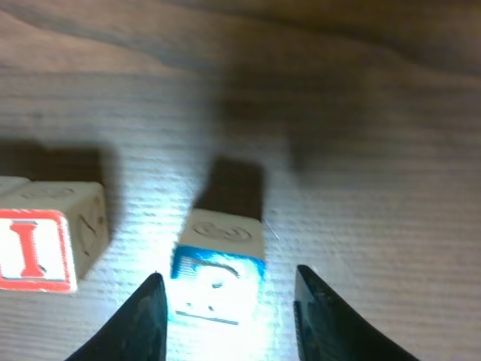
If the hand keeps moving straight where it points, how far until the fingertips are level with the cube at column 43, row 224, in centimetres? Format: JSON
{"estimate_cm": 1.5}
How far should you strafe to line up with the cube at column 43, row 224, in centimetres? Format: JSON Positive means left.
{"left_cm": 5.6}
